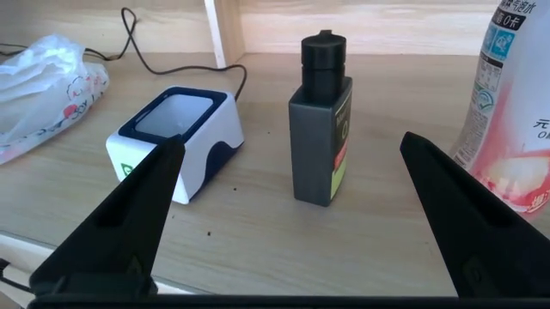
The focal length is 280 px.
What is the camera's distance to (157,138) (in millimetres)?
258

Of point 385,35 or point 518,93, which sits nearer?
point 518,93

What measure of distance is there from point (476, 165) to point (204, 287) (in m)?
0.207

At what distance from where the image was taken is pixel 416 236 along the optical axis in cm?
22.3

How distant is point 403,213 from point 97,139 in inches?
15.51

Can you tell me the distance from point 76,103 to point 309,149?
0.393 metres

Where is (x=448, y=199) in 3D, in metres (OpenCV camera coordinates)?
(0.056, 0.014, 0.090)

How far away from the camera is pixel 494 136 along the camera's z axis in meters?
0.166

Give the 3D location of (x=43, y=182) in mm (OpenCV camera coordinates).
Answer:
(-271, 32, 328)

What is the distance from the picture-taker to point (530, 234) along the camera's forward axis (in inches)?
2.77

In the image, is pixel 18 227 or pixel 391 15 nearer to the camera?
pixel 18 227

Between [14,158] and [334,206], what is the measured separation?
1.362 feet

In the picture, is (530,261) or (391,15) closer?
(530,261)

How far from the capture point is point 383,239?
0.735 ft

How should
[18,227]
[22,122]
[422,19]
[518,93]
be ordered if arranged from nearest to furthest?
1. [518,93]
2. [18,227]
3. [22,122]
4. [422,19]

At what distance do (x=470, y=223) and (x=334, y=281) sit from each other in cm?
14.3

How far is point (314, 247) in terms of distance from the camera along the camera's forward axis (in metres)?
0.225

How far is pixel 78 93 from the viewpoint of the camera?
45.1 cm

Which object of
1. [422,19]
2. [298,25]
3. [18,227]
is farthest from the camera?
[298,25]

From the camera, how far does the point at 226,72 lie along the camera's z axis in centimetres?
54.1

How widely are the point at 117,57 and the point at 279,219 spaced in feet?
2.205

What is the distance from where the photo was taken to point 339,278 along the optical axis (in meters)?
0.204

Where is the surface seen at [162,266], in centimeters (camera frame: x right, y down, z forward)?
(-9.0, 9.0, 22.7)
